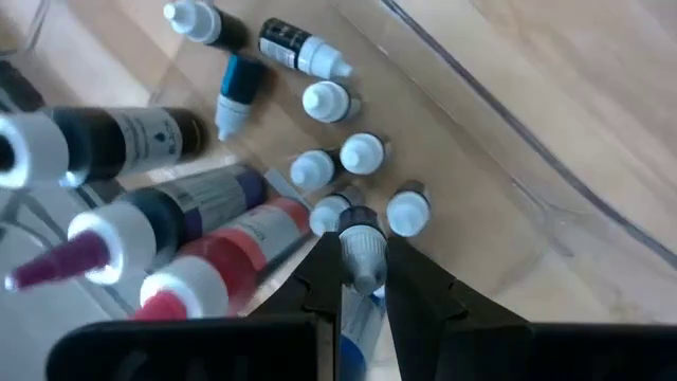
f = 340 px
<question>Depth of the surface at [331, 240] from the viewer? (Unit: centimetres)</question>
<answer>About 9.9 centimetres</answer>
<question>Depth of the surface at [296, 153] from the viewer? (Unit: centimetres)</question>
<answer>About 19.8 centimetres</answer>
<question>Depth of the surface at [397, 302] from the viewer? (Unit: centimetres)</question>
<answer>About 8.8 centimetres</answer>
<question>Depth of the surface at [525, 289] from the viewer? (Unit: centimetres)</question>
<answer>About 17.8 centimetres</answer>
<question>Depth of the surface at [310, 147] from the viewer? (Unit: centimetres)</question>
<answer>About 19.5 centimetres</answer>
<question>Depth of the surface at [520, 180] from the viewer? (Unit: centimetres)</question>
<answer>About 16.8 centimetres</answer>
